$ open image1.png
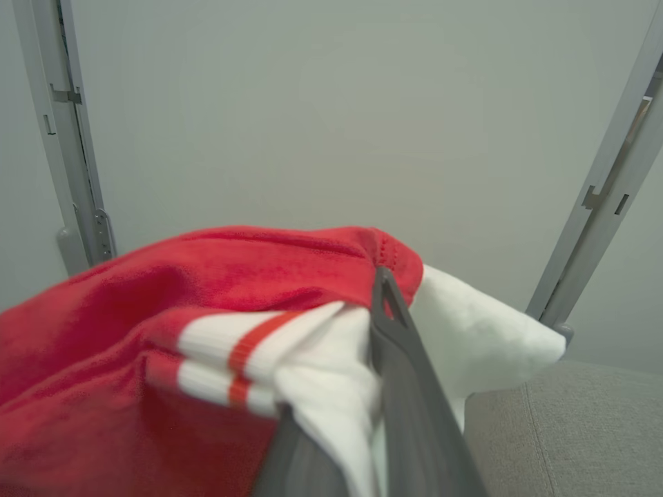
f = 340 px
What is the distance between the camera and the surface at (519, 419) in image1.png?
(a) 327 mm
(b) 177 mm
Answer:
a
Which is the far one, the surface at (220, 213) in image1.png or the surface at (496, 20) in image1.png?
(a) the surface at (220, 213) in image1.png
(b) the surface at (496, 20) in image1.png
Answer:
a
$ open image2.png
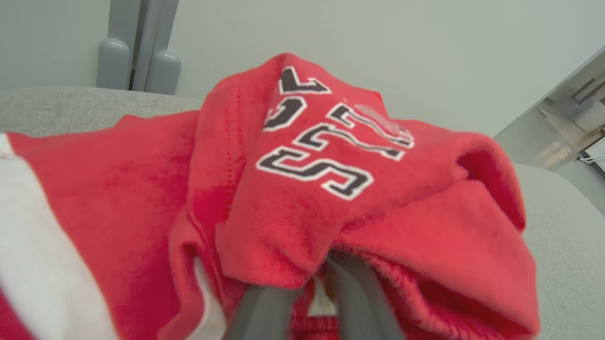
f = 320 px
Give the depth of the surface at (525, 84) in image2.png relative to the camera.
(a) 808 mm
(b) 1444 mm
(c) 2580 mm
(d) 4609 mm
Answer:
a
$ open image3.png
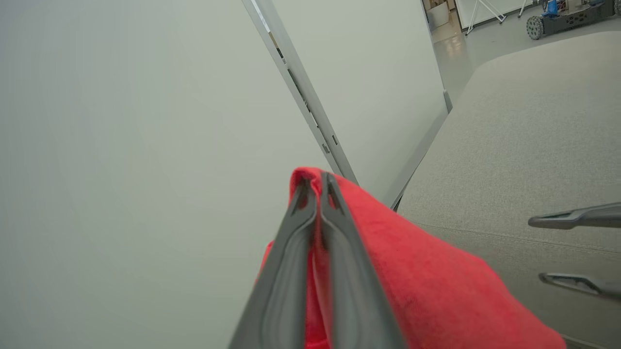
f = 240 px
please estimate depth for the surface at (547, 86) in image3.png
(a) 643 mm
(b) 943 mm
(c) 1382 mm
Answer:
a
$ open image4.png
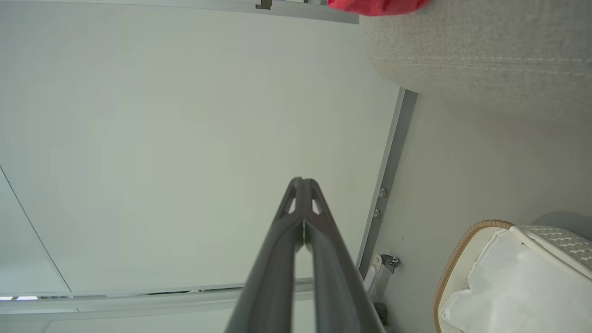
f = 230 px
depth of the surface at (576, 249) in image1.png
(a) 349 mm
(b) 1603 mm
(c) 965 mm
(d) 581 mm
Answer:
d
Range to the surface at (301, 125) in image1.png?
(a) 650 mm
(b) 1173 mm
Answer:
a
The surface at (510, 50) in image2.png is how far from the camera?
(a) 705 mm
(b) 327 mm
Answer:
a
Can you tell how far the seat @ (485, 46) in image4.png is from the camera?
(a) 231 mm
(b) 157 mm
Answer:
b
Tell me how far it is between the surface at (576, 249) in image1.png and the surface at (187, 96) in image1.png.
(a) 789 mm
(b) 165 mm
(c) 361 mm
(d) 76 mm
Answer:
a
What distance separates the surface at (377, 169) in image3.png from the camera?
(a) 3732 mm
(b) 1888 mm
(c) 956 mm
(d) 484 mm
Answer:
c
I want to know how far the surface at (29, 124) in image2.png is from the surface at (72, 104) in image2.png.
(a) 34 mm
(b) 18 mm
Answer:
a
